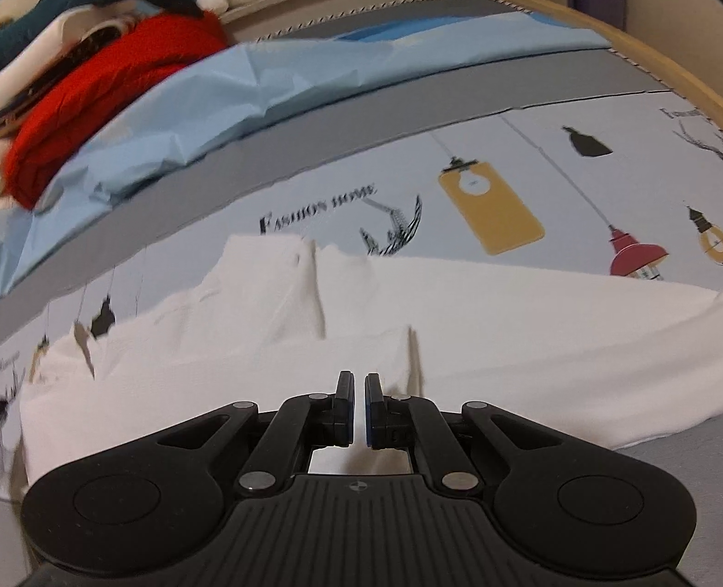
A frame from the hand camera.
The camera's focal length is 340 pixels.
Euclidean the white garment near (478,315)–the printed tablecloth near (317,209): 19.0 cm
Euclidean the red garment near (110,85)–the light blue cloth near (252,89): 28.3 cm
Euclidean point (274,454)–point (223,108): 53.6 cm
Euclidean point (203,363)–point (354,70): 46.5 cm
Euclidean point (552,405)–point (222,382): 23.0 cm
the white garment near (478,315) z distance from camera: 24.1 cm
